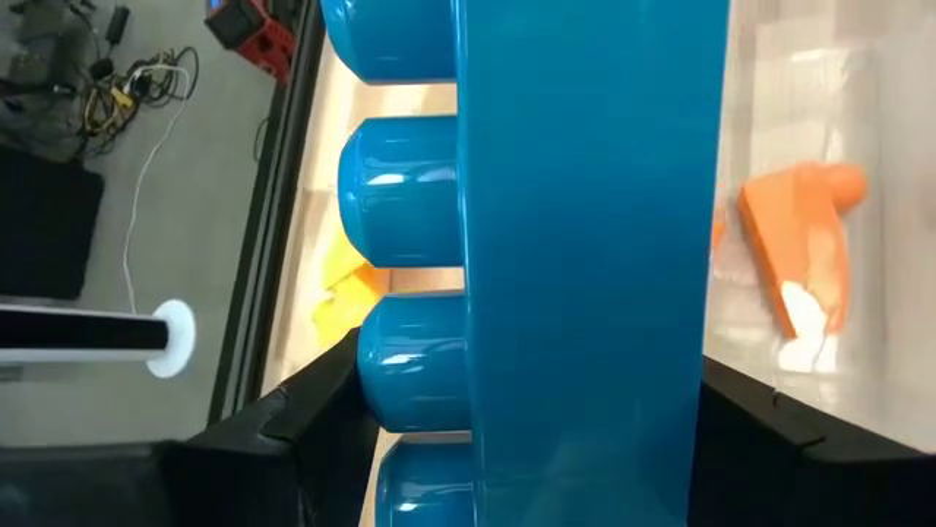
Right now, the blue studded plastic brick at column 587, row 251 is 4 centimeters from the gripper tips.
